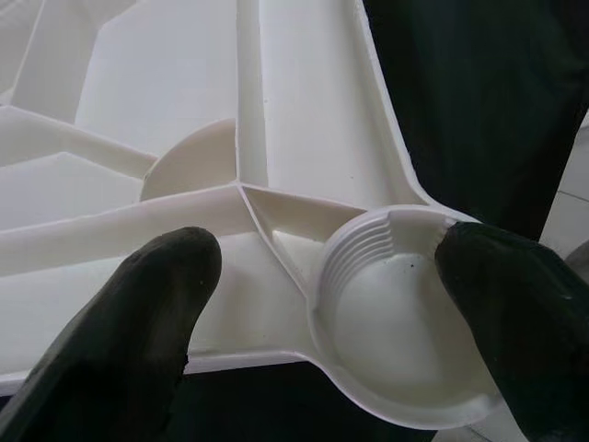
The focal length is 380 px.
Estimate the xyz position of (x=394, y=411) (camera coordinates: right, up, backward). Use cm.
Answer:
(2.2, -4.5, -8.6)

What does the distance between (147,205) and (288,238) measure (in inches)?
1.91

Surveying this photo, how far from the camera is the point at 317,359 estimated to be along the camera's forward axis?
96 millimetres

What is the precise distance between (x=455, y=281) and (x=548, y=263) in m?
0.03

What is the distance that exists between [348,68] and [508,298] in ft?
0.40

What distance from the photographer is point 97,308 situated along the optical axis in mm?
62

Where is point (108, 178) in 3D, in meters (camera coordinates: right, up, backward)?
(-0.087, 0.017, -0.169)

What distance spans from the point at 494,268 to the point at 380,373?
0.04m

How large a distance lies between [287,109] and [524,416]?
131 millimetres

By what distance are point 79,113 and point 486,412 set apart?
22.0cm

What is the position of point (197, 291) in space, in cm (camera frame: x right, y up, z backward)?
(-2.4, -1.8, -8.8)

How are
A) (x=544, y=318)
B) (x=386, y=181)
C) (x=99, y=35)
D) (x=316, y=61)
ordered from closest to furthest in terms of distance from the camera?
(x=544, y=318)
(x=386, y=181)
(x=316, y=61)
(x=99, y=35)

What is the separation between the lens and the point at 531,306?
2.56 inches

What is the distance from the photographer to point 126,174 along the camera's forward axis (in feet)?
0.55

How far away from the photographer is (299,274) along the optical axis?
0.12 meters

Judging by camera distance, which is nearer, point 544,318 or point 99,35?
point 544,318

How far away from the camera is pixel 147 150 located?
16.4cm

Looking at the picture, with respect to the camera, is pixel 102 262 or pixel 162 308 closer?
pixel 162 308

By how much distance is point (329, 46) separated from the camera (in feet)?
0.56

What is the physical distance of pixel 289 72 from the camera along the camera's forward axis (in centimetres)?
17.0

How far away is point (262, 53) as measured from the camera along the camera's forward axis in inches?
7.06

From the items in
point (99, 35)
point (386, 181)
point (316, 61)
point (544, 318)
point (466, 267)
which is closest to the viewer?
point (544, 318)
